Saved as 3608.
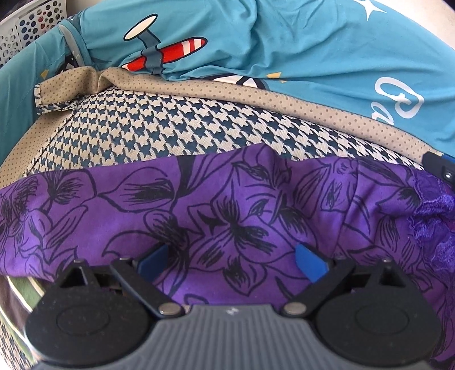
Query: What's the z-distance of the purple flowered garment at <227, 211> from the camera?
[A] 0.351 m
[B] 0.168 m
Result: B
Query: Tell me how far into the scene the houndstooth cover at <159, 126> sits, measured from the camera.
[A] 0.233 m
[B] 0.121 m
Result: A
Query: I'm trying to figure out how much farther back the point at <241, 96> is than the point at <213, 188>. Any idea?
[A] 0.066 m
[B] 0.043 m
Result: A
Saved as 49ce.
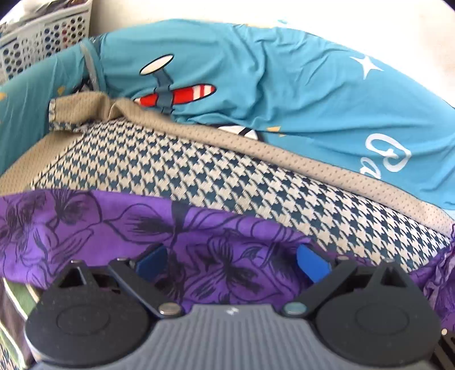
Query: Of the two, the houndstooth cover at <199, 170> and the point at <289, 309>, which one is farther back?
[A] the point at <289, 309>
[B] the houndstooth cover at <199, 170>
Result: B
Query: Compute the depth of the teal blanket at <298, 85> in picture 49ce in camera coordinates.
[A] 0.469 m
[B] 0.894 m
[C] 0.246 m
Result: C
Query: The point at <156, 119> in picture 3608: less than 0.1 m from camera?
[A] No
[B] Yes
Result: A
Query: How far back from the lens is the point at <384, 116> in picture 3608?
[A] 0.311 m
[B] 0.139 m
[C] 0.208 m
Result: C
